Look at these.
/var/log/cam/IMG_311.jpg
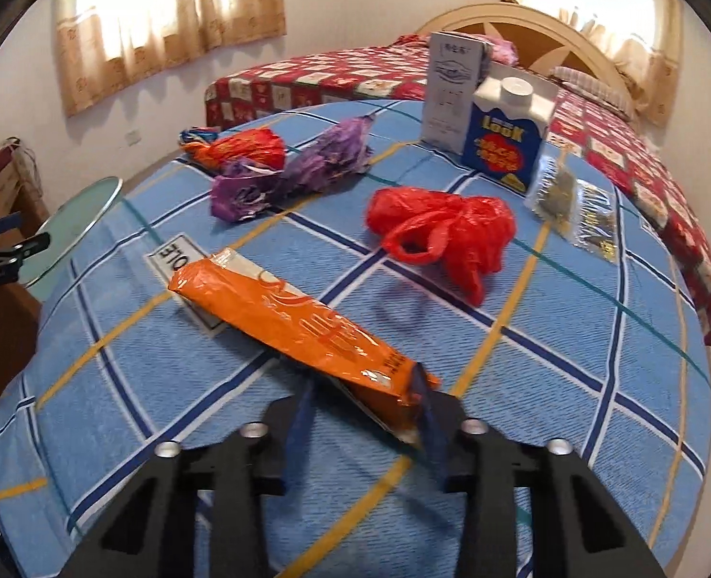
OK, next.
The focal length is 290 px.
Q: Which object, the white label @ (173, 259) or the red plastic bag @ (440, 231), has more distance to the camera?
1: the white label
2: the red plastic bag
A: 1
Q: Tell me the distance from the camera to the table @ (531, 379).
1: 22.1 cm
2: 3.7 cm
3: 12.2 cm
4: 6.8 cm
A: 3
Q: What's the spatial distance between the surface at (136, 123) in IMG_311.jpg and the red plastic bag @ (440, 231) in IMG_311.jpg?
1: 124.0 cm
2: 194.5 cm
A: 2
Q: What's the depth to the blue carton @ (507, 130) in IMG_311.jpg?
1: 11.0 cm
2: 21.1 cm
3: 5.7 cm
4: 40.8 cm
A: 2
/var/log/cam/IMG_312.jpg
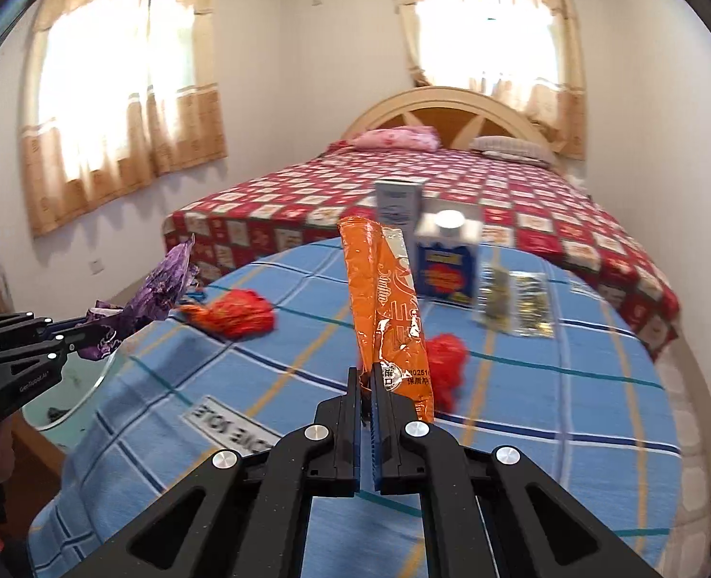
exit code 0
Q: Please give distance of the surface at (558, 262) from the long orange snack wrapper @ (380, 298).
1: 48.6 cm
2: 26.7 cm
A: 1
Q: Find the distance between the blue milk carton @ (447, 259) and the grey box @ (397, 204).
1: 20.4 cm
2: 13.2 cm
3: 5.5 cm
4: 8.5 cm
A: 4
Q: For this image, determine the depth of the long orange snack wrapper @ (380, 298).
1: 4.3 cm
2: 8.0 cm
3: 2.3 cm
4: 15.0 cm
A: 4
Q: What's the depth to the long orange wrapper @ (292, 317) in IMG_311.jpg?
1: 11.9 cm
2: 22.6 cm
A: 1
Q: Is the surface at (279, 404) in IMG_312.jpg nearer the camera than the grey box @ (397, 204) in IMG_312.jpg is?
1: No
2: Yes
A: 2
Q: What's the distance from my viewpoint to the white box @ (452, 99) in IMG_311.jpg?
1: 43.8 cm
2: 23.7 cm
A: 2
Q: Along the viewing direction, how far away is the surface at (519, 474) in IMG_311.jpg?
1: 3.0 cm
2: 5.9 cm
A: 2
